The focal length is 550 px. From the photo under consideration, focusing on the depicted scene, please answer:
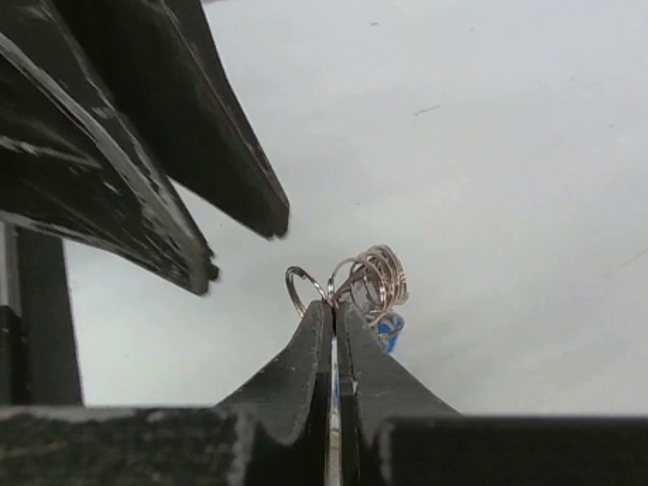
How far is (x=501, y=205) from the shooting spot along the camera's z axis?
414mm

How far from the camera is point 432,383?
1.093 ft

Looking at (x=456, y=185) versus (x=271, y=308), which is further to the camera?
(x=456, y=185)

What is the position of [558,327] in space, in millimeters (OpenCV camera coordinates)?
(152, 54, 351)

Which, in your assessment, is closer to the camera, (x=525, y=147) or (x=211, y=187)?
(x=211, y=187)

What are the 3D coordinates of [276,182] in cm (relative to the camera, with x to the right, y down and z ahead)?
(-1.3, -1.7, 15.8)

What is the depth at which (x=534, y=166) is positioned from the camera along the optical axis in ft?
1.43

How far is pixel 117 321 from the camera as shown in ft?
1.21

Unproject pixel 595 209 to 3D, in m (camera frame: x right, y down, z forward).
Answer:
(0.203, -0.025, 0.406)

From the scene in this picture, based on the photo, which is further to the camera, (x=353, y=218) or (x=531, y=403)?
(x=353, y=218)

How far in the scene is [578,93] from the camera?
19.11 inches

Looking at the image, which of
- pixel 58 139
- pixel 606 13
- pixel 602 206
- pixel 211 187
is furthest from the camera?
pixel 606 13

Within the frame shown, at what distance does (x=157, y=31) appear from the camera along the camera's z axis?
0.15m

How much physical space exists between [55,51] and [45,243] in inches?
12.95

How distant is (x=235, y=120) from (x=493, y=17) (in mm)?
492

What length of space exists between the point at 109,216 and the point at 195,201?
11.24 inches

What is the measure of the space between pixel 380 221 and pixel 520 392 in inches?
6.07

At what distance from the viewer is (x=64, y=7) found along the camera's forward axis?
15.0 centimetres

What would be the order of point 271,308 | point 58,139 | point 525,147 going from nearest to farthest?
1. point 58,139
2. point 271,308
3. point 525,147

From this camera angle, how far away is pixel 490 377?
1.095 ft

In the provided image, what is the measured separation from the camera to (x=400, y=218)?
0.41m

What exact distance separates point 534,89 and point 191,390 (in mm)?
385

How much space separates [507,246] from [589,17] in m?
0.32
